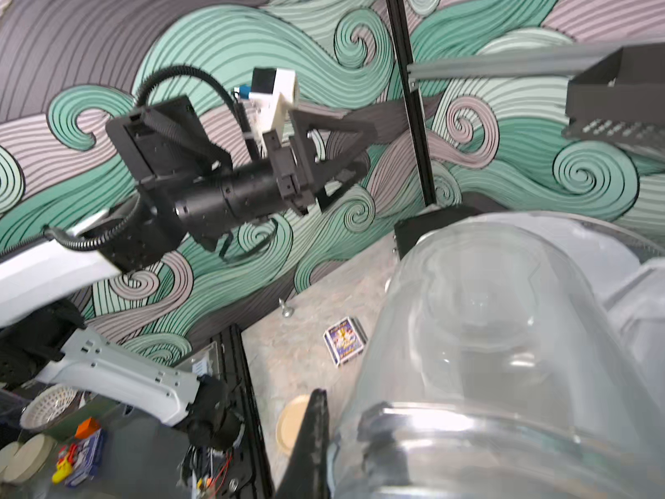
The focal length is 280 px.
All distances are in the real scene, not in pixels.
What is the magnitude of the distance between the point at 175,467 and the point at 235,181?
57.1 centimetres

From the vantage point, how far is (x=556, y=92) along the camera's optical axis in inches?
18.62

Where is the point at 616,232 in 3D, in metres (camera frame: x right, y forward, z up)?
(0.303, 0.279, 0.017)

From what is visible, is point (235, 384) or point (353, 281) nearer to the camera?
point (235, 384)

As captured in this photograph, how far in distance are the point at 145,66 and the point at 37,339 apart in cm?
46.6

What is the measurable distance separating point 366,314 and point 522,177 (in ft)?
1.534

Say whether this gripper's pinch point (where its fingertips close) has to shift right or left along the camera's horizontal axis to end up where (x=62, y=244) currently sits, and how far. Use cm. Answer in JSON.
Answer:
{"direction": "left", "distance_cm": 27.7}

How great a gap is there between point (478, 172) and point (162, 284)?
2.840ft

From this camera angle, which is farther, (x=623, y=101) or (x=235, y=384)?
(x=235, y=384)

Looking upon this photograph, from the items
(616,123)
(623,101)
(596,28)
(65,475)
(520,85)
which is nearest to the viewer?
(623,101)

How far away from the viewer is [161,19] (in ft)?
1.761

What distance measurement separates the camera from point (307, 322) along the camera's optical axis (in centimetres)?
76.8

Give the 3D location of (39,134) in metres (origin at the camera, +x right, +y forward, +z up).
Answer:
(-0.525, 0.536, 0.192)

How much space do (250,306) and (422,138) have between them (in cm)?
72.3

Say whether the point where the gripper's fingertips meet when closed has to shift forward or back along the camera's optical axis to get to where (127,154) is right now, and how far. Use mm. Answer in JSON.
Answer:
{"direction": "forward", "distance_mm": 166}

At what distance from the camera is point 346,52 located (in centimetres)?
69.2

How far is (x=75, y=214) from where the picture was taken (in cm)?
59.8

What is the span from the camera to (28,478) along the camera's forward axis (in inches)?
25.34

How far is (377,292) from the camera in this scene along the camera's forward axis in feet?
2.451

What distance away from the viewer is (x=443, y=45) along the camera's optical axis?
635 millimetres

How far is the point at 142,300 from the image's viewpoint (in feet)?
2.436

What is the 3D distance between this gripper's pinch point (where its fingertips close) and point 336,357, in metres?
0.556

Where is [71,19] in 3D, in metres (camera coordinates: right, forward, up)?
(-0.436, 0.495, 0.360)

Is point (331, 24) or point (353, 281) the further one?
point (353, 281)

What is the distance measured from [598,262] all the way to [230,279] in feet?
2.578

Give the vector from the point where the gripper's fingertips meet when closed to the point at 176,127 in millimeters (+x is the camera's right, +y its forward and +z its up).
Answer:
(-140, 153, 148)

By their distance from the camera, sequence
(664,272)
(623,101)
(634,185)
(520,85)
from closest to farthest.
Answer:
1. (664,272)
2. (623,101)
3. (634,185)
4. (520,85)
